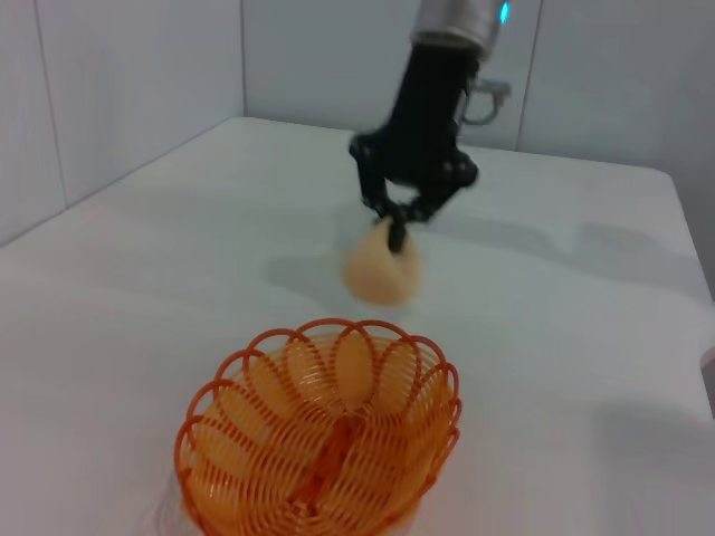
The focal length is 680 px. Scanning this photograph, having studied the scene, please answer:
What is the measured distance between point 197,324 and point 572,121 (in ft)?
1.920

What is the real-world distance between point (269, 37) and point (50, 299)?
0.530 meters

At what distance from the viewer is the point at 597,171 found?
841 millimetres

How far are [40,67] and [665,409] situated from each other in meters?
0.555

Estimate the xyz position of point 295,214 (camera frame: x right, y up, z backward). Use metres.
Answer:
(-0.055, 0.056, -0.682)

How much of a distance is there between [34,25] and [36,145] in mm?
100

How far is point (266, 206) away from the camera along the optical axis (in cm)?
69.8

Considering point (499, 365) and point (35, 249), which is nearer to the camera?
point (499, 365)

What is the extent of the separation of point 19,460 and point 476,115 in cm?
69.8

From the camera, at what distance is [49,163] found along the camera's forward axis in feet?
2.039

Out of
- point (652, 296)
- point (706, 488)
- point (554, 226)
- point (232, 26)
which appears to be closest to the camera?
point (706, 488)

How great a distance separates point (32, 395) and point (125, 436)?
0.073m

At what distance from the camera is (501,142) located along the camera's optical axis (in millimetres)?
908

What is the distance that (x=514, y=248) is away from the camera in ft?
2.098

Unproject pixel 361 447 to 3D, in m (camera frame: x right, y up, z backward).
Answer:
(0.006, -0.098, -0.378)

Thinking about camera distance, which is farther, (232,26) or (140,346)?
(232,26)

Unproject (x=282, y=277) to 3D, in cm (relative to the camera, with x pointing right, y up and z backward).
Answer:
(-5.7, -0.5, -56.7)

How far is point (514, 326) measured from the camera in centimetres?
51.8

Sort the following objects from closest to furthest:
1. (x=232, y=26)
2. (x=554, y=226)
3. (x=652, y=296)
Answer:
(x=652, y=296), (x=554, y=226), (x=232, y=26)

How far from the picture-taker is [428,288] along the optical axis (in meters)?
0.564

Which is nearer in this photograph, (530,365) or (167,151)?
(530,365)

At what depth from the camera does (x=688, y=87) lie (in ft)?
2.678

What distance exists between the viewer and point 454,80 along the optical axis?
455 millimetres
